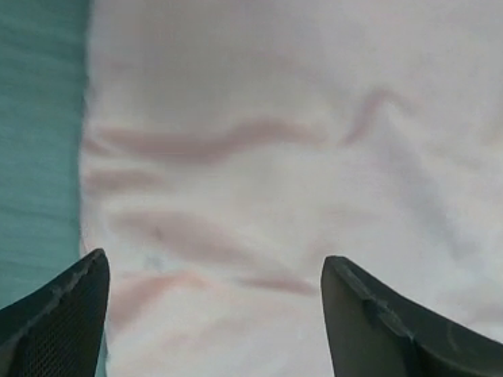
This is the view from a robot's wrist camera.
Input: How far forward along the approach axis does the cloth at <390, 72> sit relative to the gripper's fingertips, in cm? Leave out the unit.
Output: 9.0
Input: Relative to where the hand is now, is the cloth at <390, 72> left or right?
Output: right
